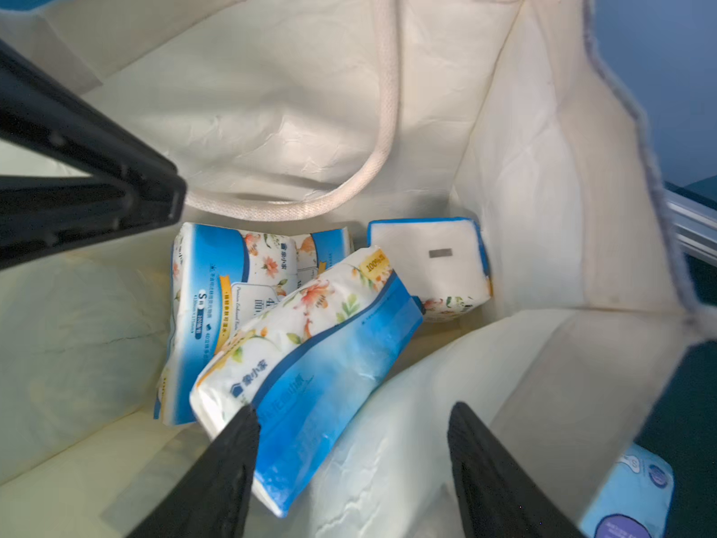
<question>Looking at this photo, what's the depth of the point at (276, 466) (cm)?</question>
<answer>Estimated at 13.3 centimetres.</answer>
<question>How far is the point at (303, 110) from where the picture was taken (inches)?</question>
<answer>Close to 7.4 inches.</answer>
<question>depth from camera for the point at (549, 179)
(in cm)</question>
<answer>Looks like 12.7 centimetres.</answer>
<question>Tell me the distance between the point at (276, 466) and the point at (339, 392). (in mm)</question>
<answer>It comes to 42 millimetres.</answer>
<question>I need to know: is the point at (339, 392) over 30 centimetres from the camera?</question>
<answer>nope</answer>
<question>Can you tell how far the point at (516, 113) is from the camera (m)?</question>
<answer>About 0.145 metres.</answer>
